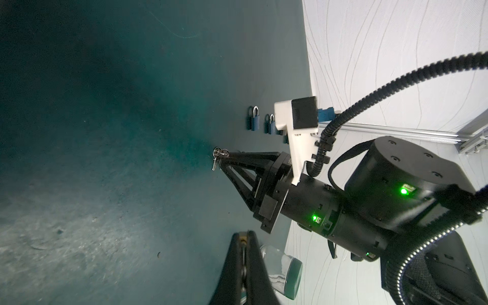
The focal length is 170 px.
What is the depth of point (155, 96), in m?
0.164
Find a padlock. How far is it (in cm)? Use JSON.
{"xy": [255, 119], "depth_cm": 32.2}
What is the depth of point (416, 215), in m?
0.142
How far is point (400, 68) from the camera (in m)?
0.541
